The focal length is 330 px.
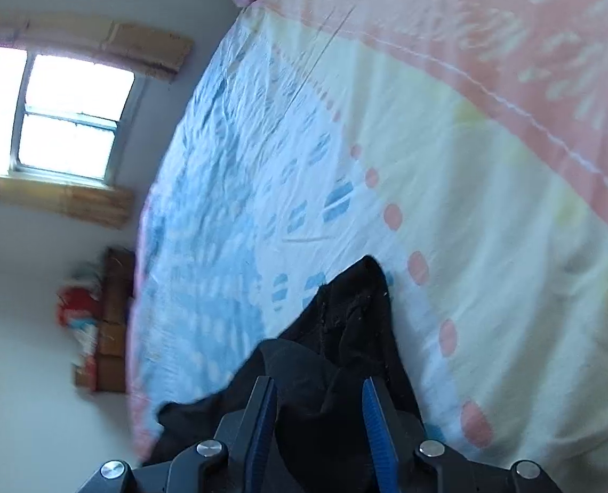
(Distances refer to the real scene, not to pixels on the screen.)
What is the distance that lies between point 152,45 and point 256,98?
6.023 ft

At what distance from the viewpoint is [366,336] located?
0.431 feet

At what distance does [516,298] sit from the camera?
78 millimetres

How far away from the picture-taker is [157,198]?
1.318 m

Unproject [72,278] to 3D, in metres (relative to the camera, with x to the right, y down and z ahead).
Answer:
(-2.205, 0.203, 2.552)

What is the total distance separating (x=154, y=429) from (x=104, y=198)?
2.198 metres

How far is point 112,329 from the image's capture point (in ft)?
6.932

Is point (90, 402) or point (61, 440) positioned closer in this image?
point (61, 440)

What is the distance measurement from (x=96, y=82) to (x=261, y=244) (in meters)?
2.451

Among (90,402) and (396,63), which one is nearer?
(396,63)

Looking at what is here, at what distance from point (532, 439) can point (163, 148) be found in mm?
2638

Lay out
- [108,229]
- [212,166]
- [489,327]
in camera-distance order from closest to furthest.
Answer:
[489,327], [212,166], [108,229]

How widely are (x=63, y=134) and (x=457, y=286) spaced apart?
286.9 centimetres

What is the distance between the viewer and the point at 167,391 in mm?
606

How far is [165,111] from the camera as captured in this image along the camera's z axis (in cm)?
210.6

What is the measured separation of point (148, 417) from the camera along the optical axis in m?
0.750

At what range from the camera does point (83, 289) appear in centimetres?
253.1

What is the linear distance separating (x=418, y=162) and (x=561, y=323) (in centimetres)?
9.7

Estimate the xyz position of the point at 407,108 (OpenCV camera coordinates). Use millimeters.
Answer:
(54, -77, 160)

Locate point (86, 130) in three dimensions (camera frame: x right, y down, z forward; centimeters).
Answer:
(-168.2, -98.2, 204.3)

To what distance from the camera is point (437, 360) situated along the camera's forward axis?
10.0 cm

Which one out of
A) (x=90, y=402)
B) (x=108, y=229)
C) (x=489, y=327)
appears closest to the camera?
(x=489, y=327)

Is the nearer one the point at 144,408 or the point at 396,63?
the point at 396,63
